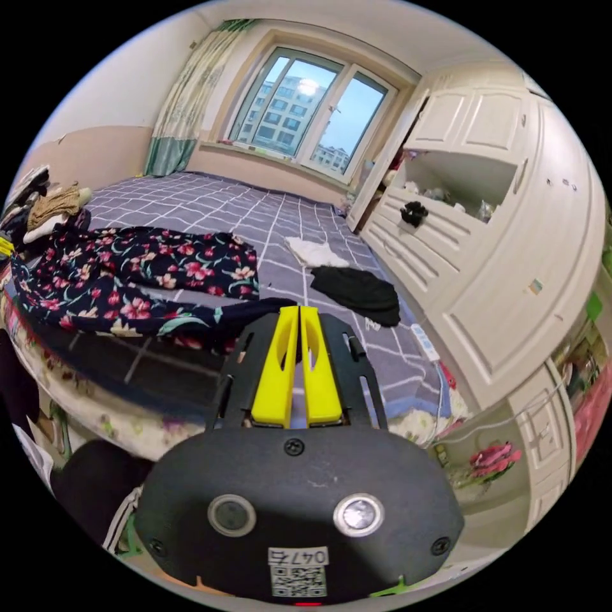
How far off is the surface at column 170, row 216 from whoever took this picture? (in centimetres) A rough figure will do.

81 centimetres or so.

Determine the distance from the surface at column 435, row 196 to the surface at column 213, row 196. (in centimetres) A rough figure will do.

That's roughly 202 centimetres.

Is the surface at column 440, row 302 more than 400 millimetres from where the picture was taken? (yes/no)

Yes

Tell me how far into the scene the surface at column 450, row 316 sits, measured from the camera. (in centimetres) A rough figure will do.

That's 73 centimetres.

